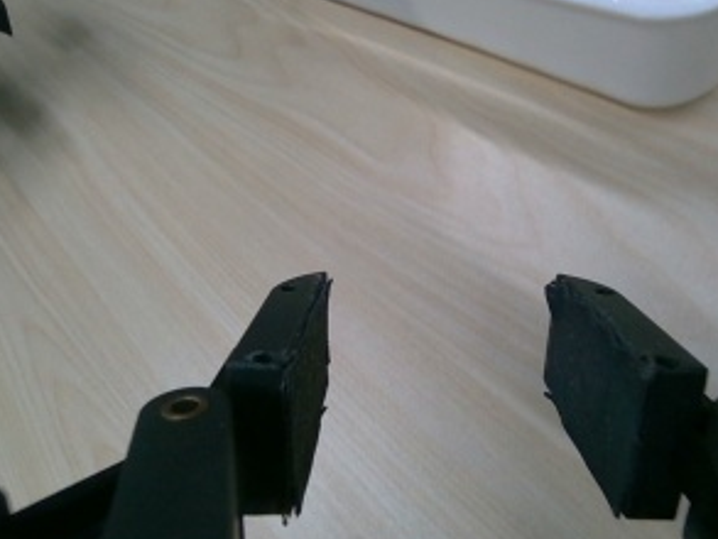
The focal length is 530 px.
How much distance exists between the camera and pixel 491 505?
5.95 inches

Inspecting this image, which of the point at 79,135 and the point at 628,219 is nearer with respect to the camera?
the point at 628,219

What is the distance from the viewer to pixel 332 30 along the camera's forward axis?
24.9 cm

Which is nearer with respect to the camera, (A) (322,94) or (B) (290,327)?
(B) (290,327)

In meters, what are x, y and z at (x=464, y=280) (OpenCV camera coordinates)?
(0.036, 0.004, 0.179)

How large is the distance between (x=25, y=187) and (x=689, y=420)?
0.335 metres

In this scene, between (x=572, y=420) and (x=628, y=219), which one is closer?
(x=572, y=420)

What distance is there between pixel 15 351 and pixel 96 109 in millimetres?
137

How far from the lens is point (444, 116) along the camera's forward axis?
0.206 m

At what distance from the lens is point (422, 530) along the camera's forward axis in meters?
0.156

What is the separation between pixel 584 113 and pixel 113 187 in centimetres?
22.1

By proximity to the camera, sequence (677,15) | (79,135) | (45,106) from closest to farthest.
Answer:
1. (677,15)
2. (79,135)
3. (45,106)

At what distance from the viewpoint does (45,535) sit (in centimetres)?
6.2

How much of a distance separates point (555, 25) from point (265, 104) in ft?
0.444

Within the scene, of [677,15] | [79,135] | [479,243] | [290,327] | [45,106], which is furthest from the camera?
[45,106]

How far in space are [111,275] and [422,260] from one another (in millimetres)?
150

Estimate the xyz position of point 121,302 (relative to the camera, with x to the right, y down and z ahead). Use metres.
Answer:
(-0.105, 0.015, 0.241)

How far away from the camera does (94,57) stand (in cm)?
32.4

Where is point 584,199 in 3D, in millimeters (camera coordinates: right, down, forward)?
(75, -23, 172)

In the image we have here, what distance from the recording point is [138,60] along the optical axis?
0.304 meters

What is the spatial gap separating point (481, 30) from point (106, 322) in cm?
19.8

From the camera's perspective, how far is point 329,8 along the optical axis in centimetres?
25.5

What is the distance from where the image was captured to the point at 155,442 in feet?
0.206
